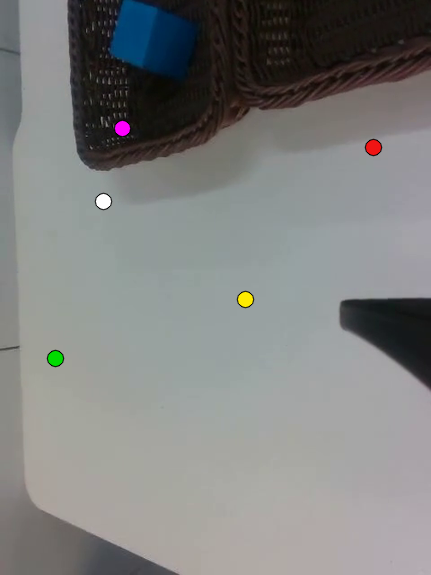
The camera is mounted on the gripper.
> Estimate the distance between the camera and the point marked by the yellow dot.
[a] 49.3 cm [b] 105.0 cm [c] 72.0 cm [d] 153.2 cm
a
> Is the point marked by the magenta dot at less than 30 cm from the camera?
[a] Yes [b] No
b
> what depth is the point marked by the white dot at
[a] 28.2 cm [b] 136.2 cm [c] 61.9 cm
c
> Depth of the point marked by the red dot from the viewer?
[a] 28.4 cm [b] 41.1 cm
b
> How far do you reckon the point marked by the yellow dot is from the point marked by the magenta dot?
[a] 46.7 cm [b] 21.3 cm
b
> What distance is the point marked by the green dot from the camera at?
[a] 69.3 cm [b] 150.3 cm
a
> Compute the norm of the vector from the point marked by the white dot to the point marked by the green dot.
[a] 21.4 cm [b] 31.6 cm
a
